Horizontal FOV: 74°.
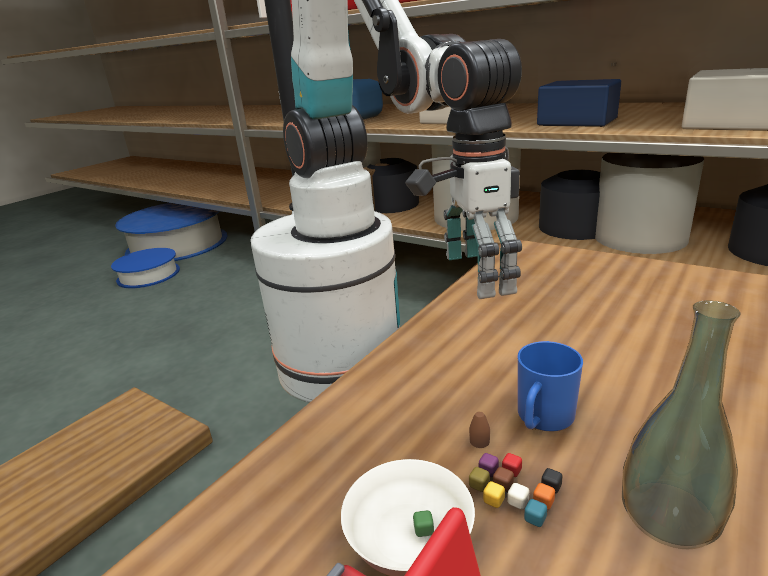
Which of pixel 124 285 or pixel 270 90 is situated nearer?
pixel 124 285

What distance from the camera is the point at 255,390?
2189mm

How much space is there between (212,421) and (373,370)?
1.360 m

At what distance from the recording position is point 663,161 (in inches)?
80.95

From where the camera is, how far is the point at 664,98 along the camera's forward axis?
2.483 meters

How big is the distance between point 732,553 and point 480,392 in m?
0.370

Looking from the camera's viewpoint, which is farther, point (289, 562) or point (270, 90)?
point (270, 90)

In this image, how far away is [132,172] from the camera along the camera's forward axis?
180.90 inches

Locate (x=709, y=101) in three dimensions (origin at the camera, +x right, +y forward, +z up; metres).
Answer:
(1.142, 1.795, 0.654)

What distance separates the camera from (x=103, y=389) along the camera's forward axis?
2289 mm

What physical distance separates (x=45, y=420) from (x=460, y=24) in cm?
285.6

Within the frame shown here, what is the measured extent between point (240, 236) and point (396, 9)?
3588 mm

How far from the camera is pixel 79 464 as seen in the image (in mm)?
1755

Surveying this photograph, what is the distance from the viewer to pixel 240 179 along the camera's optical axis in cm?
398.5

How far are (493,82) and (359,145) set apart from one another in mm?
432

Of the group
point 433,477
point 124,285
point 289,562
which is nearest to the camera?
point 289,562

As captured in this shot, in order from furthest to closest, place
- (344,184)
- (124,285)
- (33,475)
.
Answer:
(124,285) > (33,475) > (344,184)

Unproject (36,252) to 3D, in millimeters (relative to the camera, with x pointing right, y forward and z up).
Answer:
(-2782, 4096, 284)

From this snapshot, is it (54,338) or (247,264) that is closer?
(54,338)

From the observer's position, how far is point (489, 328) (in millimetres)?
997

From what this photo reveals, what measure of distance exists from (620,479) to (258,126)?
9.199ft

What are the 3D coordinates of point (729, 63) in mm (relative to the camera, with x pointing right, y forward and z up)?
(1546, 2289, 1005)

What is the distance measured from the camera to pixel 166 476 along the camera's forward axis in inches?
69.61
